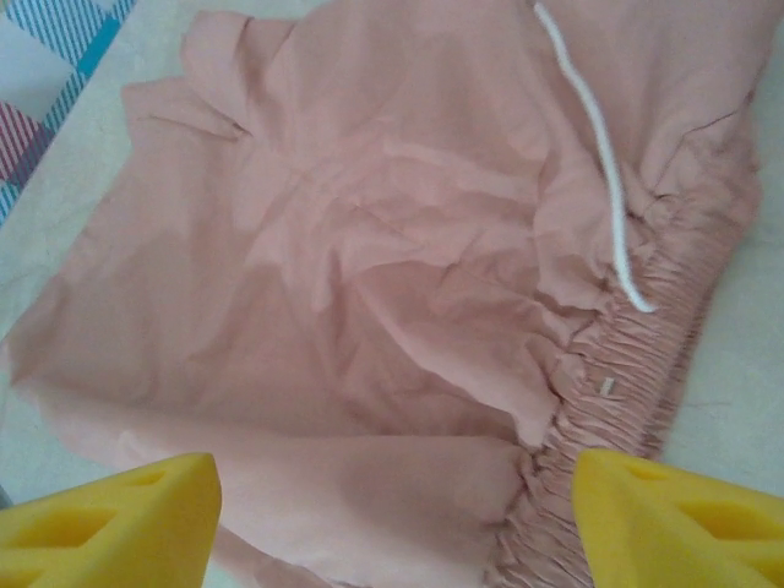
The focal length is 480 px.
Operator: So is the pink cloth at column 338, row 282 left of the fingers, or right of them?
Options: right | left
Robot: left
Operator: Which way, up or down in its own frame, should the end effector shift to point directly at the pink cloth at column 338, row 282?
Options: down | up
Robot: down
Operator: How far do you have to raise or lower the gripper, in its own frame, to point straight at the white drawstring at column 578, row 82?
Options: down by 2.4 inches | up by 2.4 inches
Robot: up by 2.4 inches
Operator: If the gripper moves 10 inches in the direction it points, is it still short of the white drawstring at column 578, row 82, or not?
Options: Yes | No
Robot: No
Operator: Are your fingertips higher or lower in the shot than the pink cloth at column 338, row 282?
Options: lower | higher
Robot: lower
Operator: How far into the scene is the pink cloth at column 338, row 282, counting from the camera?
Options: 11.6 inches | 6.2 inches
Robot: 11.6 inches
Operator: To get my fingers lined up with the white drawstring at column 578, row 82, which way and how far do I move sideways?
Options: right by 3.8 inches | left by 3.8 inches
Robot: right by 3.8 inches
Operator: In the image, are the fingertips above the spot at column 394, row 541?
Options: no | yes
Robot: yes
